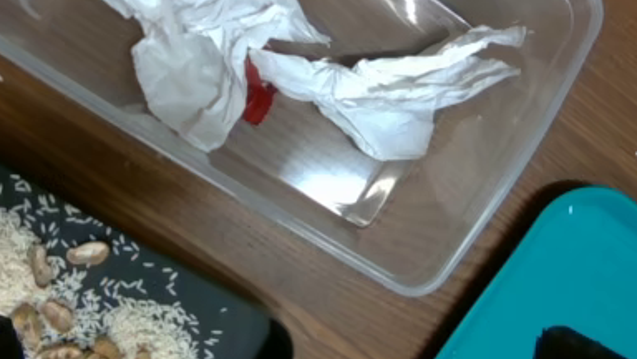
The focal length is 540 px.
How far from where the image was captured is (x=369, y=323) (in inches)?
15.02

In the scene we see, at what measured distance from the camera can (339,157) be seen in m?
0.364

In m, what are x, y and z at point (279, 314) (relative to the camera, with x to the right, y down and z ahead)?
(-0.027, 0.091, 0.369)

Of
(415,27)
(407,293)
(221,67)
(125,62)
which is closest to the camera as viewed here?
(407,293)

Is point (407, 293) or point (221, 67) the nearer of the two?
point (407, 293)

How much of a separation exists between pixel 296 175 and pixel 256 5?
0.113m

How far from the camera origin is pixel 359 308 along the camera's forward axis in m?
0.379

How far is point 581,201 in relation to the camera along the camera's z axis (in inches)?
15.55

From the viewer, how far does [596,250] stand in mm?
406

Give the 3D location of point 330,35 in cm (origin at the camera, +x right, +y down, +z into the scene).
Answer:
(0.8, -9.5, 35.5)

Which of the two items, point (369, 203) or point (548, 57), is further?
point (369, 203)

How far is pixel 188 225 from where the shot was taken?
0.350 m

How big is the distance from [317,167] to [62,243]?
171 millimetres

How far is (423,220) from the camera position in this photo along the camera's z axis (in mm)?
380

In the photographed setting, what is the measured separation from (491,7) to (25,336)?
0.355 metres

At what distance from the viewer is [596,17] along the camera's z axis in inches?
10.86

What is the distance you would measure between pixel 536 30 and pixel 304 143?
0.154m

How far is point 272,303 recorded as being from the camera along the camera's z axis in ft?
1.204

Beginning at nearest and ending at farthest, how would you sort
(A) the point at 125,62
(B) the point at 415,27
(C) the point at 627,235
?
(A) the point at 125,62 → (B) the point at 415,27 → (C) the point at 627,235

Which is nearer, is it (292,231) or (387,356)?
(292,231)

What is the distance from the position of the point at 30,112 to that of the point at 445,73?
0.257 m

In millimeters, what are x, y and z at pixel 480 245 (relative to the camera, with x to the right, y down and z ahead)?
(113, 46, 390)

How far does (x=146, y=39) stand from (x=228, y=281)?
6.47 inches
